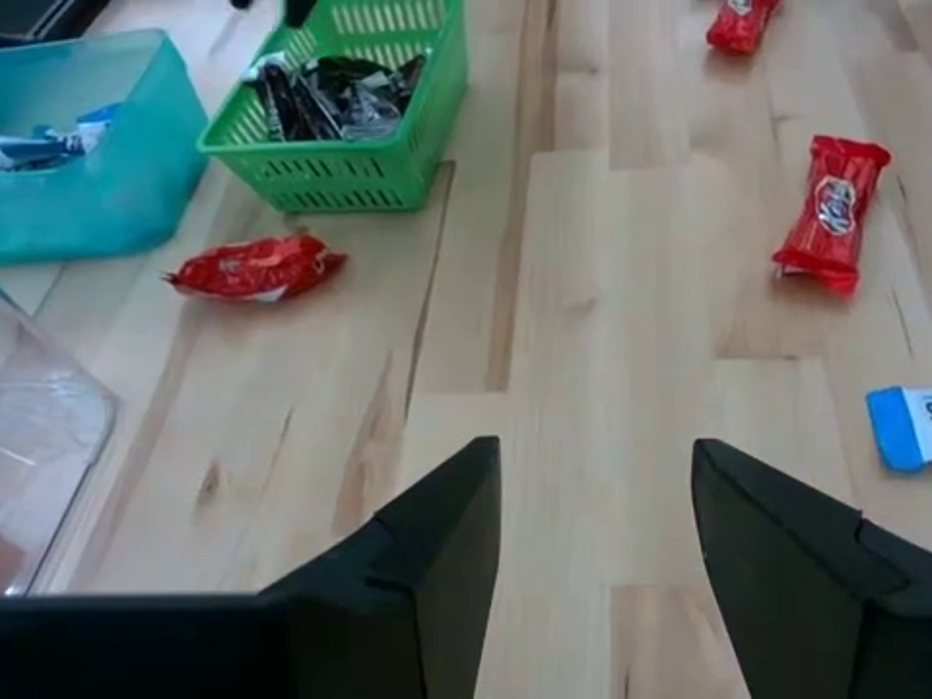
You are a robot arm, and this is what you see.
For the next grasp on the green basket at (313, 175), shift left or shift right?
That's left.
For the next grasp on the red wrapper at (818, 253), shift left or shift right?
That's right.
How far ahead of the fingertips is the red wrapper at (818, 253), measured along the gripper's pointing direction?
0.175 m forward.
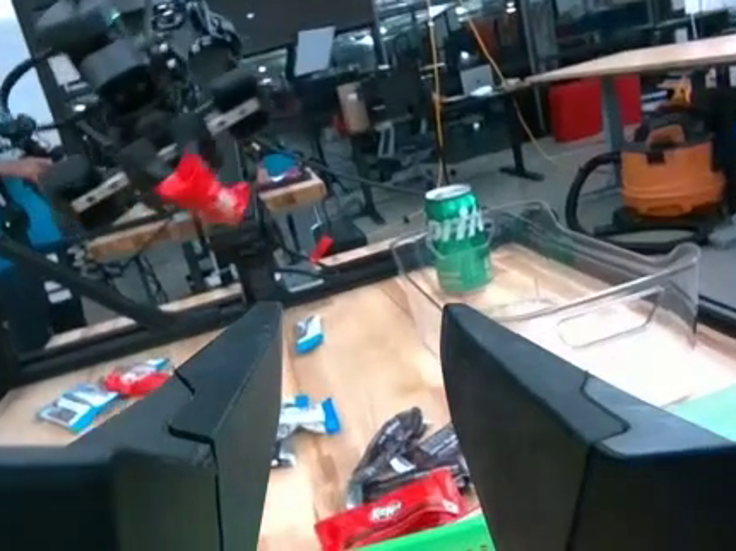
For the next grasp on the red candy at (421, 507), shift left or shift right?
That's right.
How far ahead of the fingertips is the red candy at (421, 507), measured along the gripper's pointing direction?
0.161 m forward.
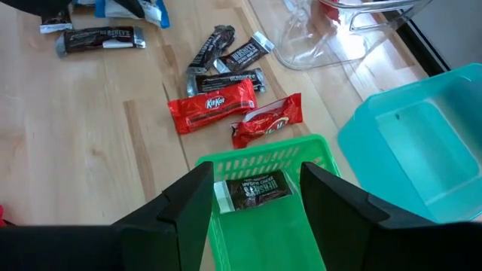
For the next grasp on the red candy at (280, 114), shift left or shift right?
That's right.
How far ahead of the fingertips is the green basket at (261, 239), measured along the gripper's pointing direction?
0.078 m forward.
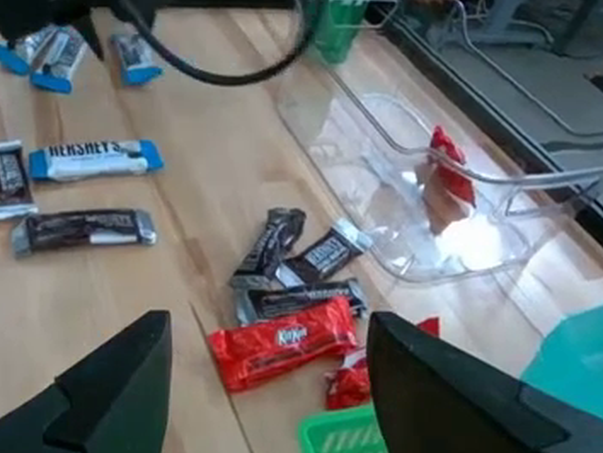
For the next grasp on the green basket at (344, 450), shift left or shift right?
That's right.
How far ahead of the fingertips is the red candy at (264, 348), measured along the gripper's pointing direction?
0.178 m forward.
